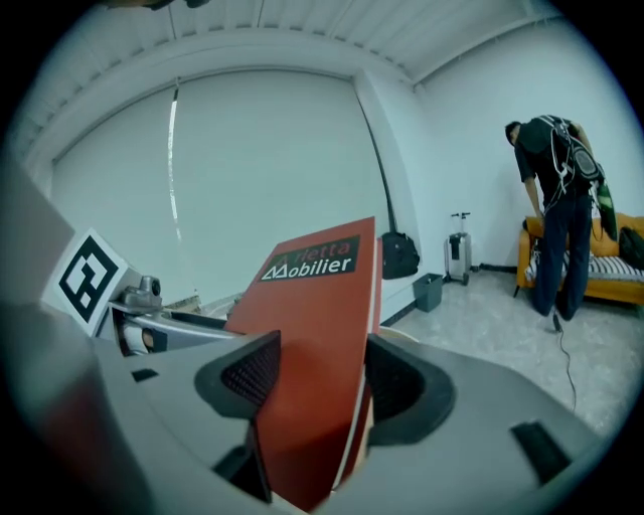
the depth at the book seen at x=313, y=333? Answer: 9.8 cm
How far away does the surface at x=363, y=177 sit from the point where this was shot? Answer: 125.9 cm
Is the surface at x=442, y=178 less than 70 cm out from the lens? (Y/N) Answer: N
